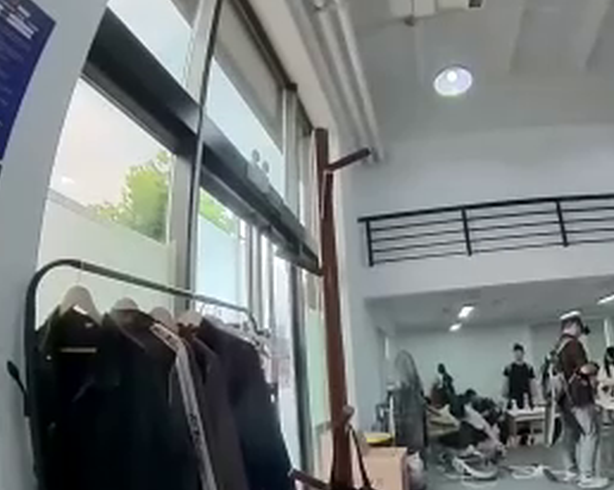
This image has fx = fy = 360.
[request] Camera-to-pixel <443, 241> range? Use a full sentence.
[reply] The depth of pixel <443, 241> is 16.0 feet.
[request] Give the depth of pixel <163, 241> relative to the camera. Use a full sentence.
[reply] Pixel <163, 241> is at a depth of 5.8 feet.
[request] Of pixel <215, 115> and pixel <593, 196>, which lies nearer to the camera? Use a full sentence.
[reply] Of pixel <215, 115> and pixel <593, 196>, the shallower in depth is pixel <215, 115>.
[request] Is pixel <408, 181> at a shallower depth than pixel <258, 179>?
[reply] no
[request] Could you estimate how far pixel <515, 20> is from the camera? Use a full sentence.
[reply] Measured from the camera, pixel <515, 20> is 12.8 feet away.
